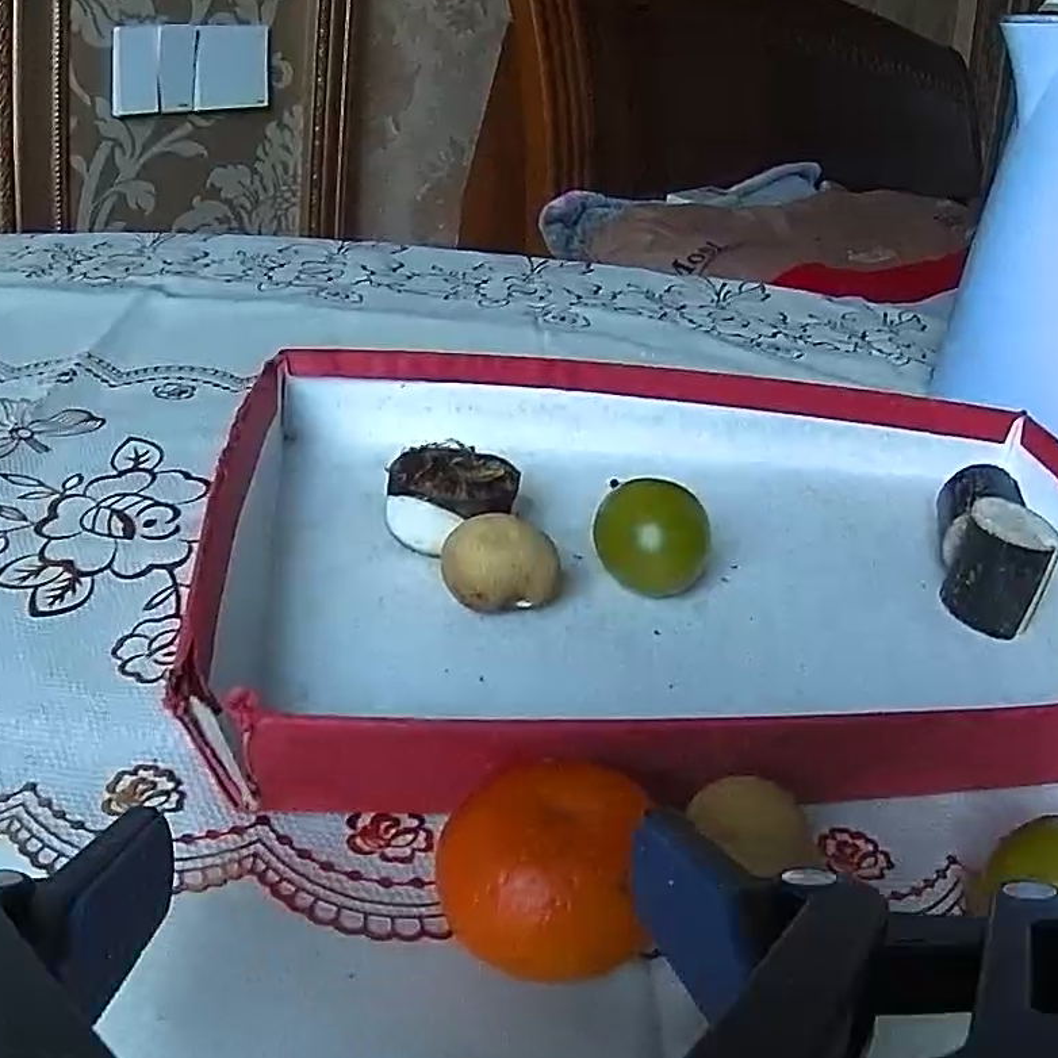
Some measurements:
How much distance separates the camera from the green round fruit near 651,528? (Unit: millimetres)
279 millimetres.
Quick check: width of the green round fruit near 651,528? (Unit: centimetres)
3.4 centimetres.
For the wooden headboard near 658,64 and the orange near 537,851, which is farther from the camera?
The wooden headboard.
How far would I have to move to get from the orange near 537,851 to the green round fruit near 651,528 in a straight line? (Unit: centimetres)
13.4 centimetres.
